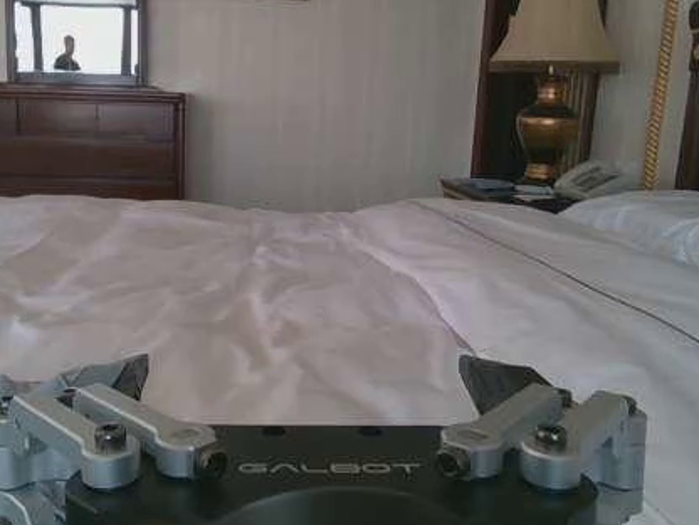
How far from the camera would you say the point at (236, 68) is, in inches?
134 in
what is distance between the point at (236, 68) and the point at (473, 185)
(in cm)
165 cm
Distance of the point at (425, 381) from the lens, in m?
0.69 m
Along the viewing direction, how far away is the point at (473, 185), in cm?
236 cm
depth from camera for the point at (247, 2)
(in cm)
332 cm
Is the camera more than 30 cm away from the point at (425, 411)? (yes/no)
yes
